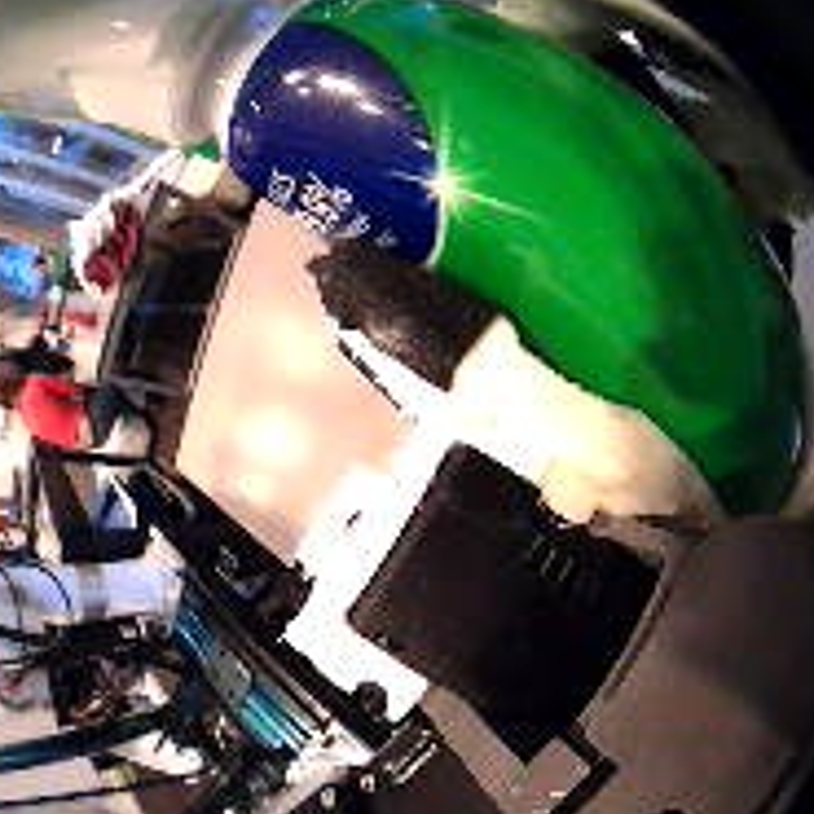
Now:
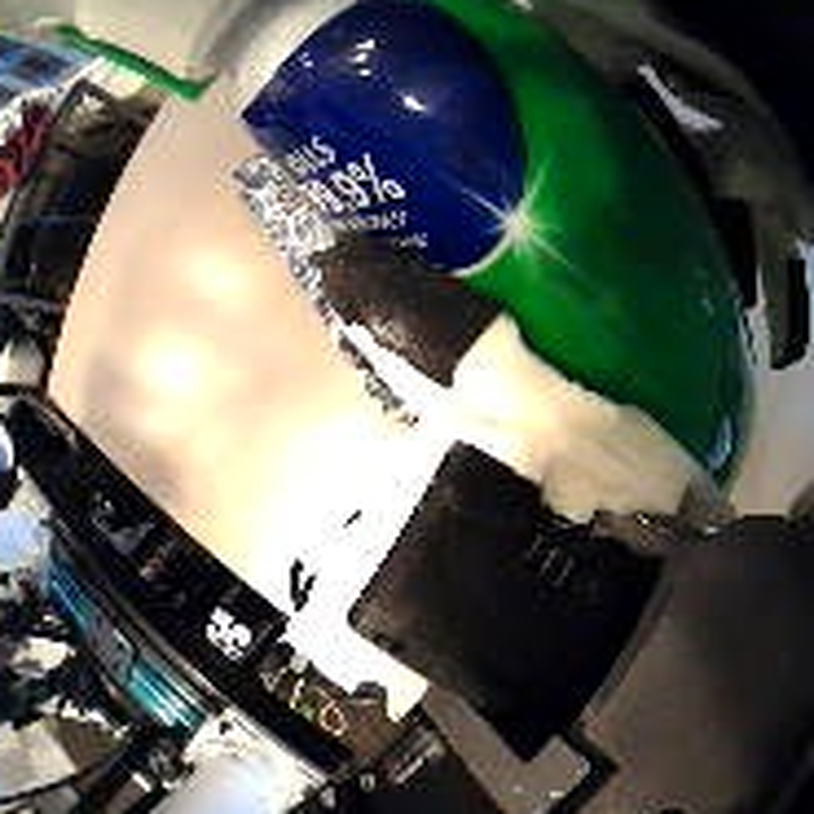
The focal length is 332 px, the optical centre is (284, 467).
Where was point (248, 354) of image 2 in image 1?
[351, 436]
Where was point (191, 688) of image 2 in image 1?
[301, 711]
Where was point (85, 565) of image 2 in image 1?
[212, 607]
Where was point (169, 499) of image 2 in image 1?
[286, 551]
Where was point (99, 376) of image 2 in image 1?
[225, 453]
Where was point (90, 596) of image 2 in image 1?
[214, 633]
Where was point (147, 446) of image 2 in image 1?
[270, 510]
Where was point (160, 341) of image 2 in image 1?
[278, 426]
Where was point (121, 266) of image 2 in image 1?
[238, 365]
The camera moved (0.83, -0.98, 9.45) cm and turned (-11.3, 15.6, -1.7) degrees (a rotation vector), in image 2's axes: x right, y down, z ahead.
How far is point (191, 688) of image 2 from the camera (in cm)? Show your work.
In image 1: (301, 711)
Lens distortion: too large to triangulate
Estimated depth ≈ 31.4 cm
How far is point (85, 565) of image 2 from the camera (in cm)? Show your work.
In image 1: (212, 607)
Lens distortion: too large to triangulate
Estimated depth ≈ 38.6 cm
